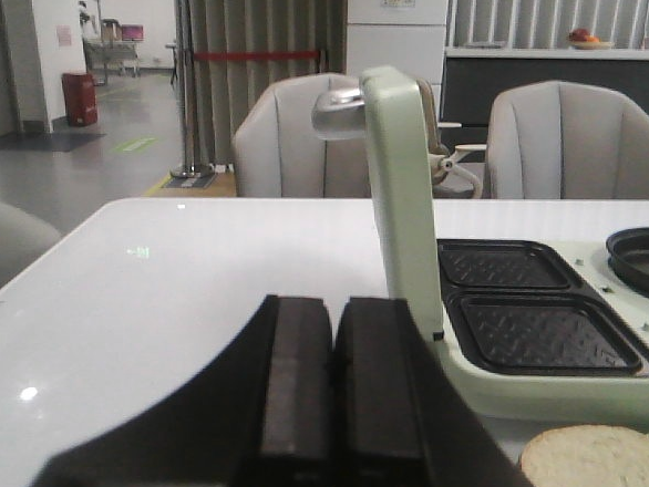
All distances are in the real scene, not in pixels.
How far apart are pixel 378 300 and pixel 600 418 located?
33.7 cm

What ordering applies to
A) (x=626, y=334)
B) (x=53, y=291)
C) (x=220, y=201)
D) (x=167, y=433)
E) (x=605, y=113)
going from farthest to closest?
(x=605, y=113), (x=220, y=201), (x=53, y=291), (x=626, y=334), (x=167, y=433)

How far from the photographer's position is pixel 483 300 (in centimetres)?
47.1

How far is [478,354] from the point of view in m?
0.392

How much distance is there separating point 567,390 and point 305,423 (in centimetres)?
33.7

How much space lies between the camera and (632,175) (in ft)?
4.379

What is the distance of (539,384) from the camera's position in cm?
36.4

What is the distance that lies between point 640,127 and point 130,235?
122.0cm

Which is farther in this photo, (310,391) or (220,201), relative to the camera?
(220,201)

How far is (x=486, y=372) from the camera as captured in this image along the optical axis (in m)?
0.370

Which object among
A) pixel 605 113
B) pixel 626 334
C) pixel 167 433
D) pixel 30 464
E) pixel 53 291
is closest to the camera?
pixel 167 433

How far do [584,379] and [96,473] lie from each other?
36.7cm

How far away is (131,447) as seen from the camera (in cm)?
6.8

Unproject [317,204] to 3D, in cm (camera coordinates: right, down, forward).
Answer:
(-1.2, -6.7, 91.6)

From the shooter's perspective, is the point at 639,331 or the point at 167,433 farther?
the point at 639,331

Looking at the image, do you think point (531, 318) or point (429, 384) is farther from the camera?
point (531, 318)

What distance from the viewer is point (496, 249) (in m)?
0.585

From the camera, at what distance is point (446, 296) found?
1.552 feet

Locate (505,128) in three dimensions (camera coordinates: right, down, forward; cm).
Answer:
(44.6, -28.2, 131.9)

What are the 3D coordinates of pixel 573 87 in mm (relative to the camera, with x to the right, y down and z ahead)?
(650, -407, 1395)

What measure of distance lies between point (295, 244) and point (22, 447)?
419 mm

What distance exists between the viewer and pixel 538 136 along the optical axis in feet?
4.500
